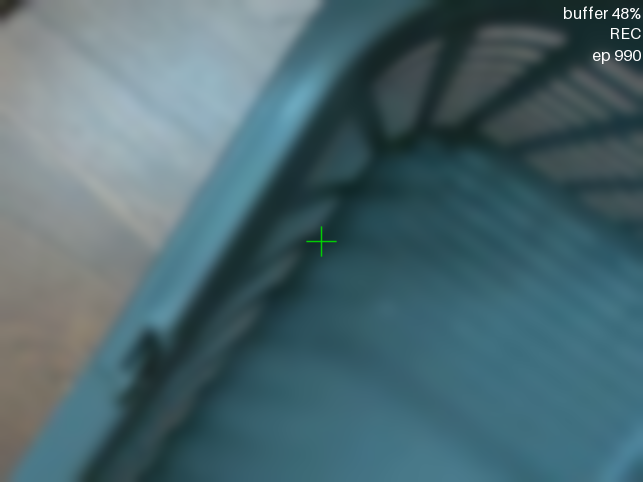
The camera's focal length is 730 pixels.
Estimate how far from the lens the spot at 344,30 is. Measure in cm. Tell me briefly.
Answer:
Approximately 17.7 cm.
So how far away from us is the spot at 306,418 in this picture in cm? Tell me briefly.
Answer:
About 45.8 cm from the camera.
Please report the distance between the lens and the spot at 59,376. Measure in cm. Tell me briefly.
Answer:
Around 49.1 cm.
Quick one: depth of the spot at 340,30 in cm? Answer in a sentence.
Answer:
It's roughly 17.7 cm from the lens.
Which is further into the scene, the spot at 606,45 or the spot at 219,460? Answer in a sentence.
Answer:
The more distant is the spot at 219,460.
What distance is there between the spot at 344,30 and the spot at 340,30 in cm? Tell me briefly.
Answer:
roughly 0.1 cm
